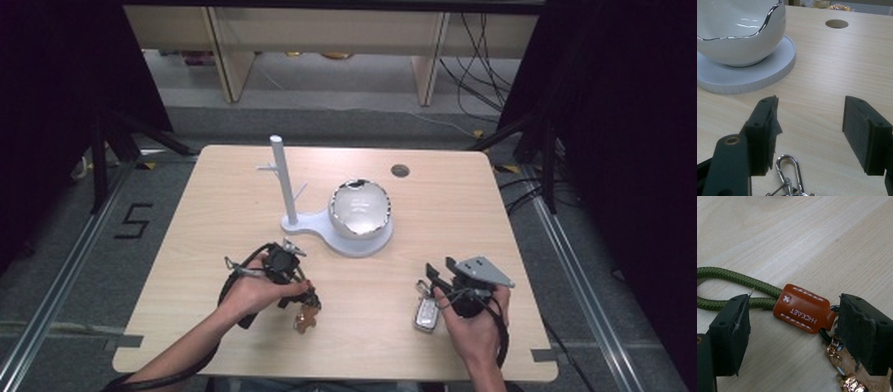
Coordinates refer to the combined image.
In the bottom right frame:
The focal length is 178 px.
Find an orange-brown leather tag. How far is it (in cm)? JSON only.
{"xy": [802, 308], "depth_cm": 11.0}
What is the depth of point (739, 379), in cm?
10.9
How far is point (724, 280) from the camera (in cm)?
12.3
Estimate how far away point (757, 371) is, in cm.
11.1
